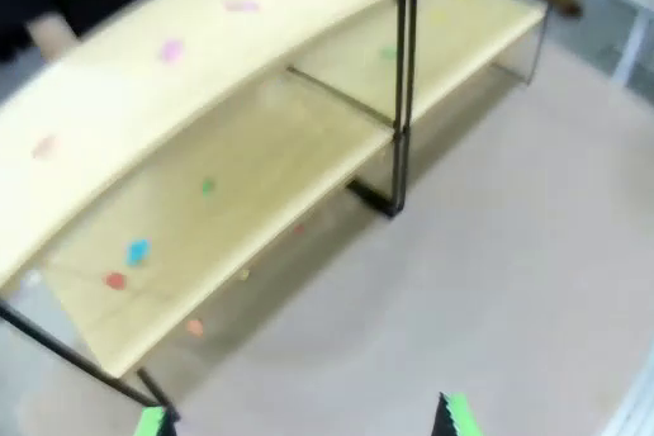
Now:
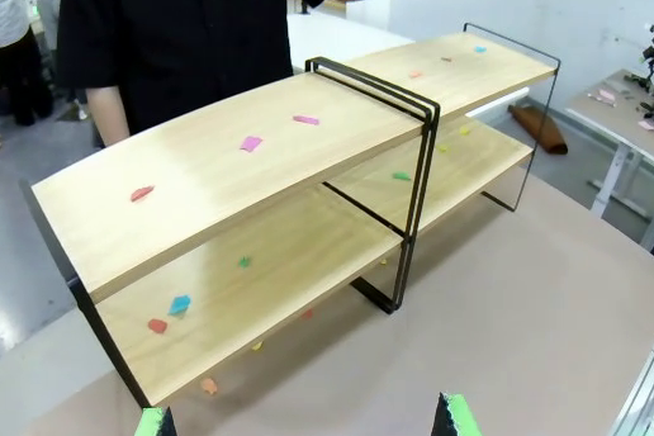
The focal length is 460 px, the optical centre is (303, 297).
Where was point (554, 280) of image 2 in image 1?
[582, 163]
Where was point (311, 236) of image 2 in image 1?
[284, 141]
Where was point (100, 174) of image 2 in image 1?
[4, 130]
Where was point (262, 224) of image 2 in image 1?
[227, 136]
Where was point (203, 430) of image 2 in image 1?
[194, 377]
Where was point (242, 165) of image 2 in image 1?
[161, 79]
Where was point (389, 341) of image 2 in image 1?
[395, 250]
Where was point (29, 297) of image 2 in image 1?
hidden
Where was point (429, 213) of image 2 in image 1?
[424, 97]
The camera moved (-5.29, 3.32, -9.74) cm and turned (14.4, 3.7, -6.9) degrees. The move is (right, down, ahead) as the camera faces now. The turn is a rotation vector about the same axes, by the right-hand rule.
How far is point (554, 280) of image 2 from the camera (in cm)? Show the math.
In image 1: (582, 163)
Lens distortion: too large to triangulate
Depth ~ 78.6 cm
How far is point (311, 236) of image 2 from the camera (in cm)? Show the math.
In image 1: (284, 141)
Lens distortion: small
Corrected for the turn = (284, 141) rotated by (-14.4, -3.7, 6.9) degrees = (267, 259)
Shift in x = 267 - 311 = -44 px
Pixels from centre = 267 - 303 = -36 px
Depth = (focal length * move right - pixels from centre * move ahead) / shift = (460 * (-5.29) - (-36) * (-9.74)) / (-44) = (-2433.4 - 350.64) / (-44) = -2784.04 / (-44) = 63.3 cm
